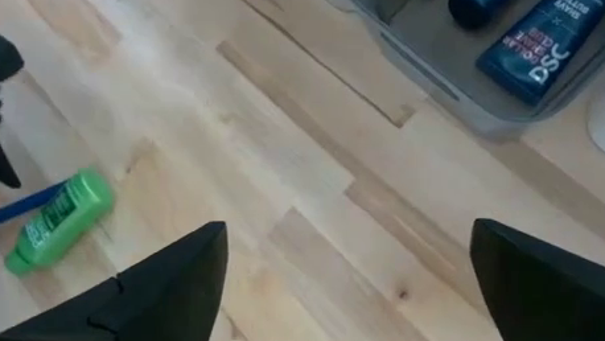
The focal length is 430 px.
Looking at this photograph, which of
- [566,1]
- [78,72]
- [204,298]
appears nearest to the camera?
[204,298]

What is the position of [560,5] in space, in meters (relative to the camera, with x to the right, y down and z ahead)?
(0.152, -0.097, 0.246)

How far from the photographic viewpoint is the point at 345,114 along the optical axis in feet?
0.991

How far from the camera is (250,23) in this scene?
0.339 metres

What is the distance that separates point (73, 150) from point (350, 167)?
24.1 cm

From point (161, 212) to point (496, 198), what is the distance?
0.239 m

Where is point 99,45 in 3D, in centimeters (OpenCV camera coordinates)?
(-17.7, -10.9, 38.3)

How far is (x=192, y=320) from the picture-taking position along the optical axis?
0.273 feet

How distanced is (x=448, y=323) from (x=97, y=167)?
0.965 ft

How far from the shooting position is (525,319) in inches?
3.47

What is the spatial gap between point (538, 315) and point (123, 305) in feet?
0.254

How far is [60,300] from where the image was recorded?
35.0 centimetres

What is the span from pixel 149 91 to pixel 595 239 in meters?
0.333

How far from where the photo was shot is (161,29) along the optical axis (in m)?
0.365

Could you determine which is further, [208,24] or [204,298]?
[208,24]

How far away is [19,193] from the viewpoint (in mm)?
383

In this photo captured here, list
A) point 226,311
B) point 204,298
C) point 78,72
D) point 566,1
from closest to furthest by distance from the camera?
point 204,298 < point 566,1 < point 226,311 < point 78,72

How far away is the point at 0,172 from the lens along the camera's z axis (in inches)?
13.93

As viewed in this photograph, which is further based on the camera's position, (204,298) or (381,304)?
(381,304)

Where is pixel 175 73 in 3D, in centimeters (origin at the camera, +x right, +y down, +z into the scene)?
(-10.3, -7.9, 35.3)

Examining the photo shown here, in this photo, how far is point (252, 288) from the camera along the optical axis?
302 mm

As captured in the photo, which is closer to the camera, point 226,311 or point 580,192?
point 580,192
